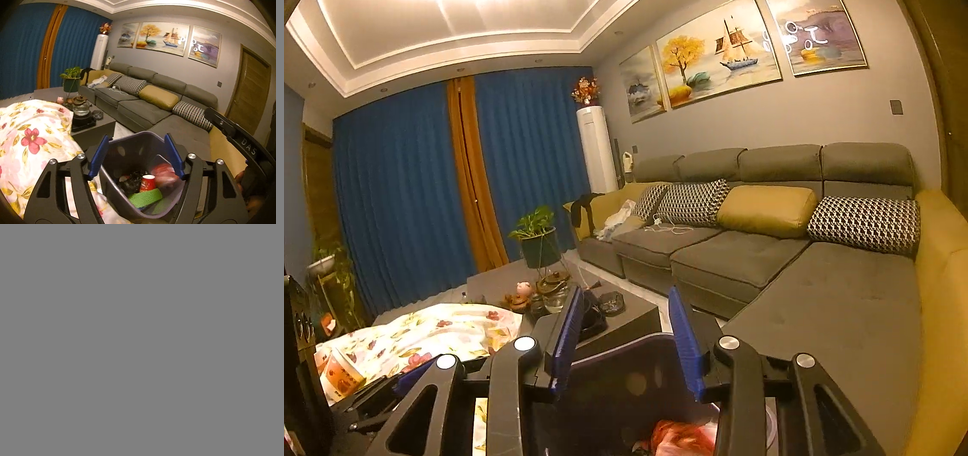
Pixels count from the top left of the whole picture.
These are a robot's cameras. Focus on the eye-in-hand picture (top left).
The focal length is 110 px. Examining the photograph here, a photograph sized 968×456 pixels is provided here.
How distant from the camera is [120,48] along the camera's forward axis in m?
2.526

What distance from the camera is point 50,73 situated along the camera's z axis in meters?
1.861

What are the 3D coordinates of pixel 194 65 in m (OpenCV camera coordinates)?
(1.081, -0.833, 1.638)

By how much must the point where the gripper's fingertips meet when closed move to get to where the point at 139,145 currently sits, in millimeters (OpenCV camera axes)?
(10, 90, 226)

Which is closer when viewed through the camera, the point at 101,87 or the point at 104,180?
the point at 104,180

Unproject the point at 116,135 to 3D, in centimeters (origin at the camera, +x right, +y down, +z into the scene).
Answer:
(-26.8, 32.4, 131.6)

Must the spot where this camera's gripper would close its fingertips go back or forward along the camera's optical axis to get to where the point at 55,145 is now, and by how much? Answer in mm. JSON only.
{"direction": "forward", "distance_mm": 40}

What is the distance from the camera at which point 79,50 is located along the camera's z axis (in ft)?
7.339

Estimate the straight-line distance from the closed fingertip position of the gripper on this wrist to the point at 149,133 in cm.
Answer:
23.5

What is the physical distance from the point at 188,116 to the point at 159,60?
133.4cm

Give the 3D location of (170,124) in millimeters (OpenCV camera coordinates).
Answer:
(375, 166, 1149)

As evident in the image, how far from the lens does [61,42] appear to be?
5.573 ft

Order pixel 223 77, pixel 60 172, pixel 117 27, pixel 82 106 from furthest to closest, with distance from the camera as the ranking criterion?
pixel 117 27 > pixel 223 77 > pixel 82 106 > pixel 60 172

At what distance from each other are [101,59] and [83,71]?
795 millimetres

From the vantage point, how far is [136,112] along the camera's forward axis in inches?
52.93

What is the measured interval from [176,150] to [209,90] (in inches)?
79.02

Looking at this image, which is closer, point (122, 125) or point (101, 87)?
point (122, 125)

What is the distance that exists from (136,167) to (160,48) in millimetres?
2246

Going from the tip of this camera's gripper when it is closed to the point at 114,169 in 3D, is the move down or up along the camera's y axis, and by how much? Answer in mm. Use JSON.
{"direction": "down", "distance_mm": 167}

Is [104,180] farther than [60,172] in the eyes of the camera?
Yes

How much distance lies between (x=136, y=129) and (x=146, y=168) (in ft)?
3.222

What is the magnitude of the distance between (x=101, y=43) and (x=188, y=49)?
7.441 ft

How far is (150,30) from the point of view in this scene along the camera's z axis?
1.944 metres

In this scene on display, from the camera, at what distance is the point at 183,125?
48.07 inches

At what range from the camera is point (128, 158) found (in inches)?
13.45

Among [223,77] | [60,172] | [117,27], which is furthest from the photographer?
[117,27]

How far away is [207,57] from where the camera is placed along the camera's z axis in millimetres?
1457
